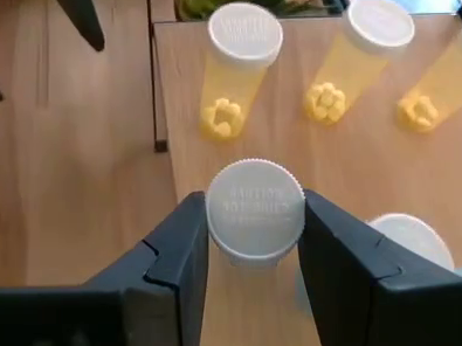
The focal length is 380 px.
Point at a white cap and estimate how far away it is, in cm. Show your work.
Position in the image: (255, 194)
Edges: (255, 159), (255, 265)
Span in pixels = 265 - 159 = 106 px
Real span ≈ 2.7 cm
Depth = focal length × real span / span in pixels = 380 × 2.7 / 106 = 9.7 cm
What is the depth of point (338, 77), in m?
0.163
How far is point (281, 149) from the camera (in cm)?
17.8
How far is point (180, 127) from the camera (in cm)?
17.9
